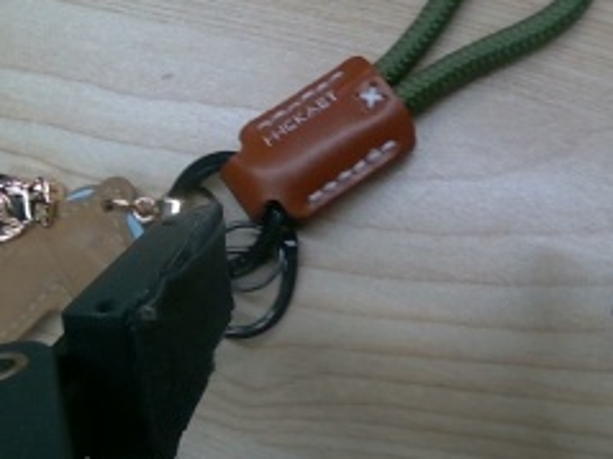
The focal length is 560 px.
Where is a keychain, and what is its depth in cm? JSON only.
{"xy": [11, 242], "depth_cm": 12.1}
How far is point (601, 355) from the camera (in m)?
0.119
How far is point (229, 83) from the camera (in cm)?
13.0
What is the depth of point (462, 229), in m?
0.124
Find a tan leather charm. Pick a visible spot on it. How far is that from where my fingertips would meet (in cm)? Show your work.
Where the fingertips would meet: at (422, 239), depth ≈ 11.2 cm
Tan leather charm: at (332, 137), depth ≈ 11.4 cm
Forward = object depth - fingertip depth = 11.4 - 11.2 = 0.2 cm
Right of the fingertips ≈ -1.8 cm
Down from the fingertips ≈ -2.1 cm
Distance = sqrt(forward^2 + right^2 + down^2) = sqrt(0.2^2 + (-1.8)^2 + (-2.1)^2) = 2.8 cm
